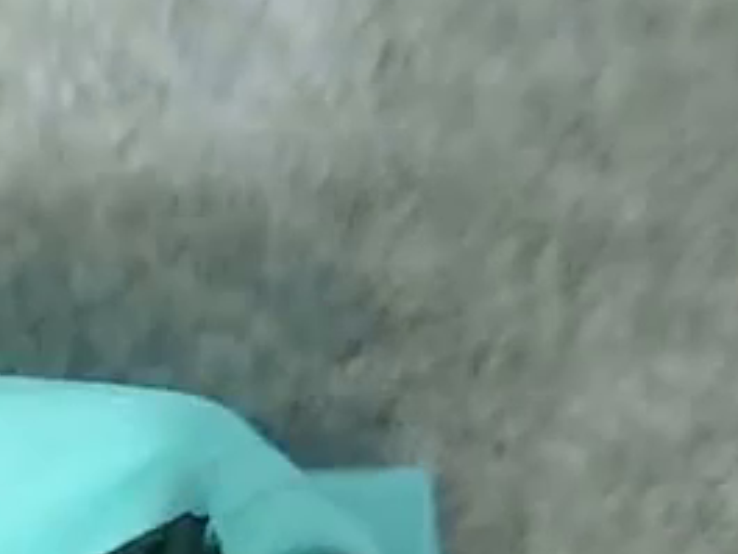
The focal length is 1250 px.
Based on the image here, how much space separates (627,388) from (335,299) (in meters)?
0.044

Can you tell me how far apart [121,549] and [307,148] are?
6.9 centimetres

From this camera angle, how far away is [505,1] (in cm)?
17.0

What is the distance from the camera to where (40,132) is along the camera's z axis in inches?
6.58

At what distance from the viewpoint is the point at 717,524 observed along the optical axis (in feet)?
0.608

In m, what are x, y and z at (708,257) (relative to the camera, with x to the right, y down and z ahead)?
(0.048, -0.003, 0.179)

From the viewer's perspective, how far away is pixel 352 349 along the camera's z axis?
176 mm

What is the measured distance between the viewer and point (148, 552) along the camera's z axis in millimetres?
121

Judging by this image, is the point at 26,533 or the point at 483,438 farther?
the point at 483,438

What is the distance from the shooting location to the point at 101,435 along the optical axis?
0.136 metres

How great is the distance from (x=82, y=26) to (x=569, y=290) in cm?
7.5

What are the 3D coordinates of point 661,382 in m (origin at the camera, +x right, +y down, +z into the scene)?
(0.042, 0.015, 0.181)

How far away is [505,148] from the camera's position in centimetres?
17.4

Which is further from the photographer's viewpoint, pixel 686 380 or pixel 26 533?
pixel 686 380

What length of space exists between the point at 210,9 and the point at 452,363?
59 mm

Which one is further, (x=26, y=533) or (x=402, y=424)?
(x=402, y=424)

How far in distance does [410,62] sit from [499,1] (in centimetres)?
1.4

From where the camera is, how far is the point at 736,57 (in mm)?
175

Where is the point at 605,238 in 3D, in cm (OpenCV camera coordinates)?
(3.3, -0.5, 17.7)

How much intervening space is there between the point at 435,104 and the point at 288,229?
26mm

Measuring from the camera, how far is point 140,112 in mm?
168
